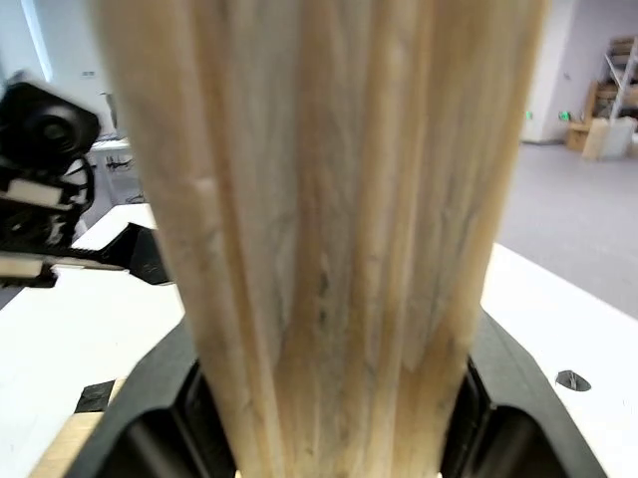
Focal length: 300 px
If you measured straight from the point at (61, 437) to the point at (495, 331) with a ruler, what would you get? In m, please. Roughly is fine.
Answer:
About 0.32 m
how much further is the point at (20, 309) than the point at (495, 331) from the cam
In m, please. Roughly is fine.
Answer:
About 0.33 m
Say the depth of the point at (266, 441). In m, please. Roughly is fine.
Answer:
About 0.06 m
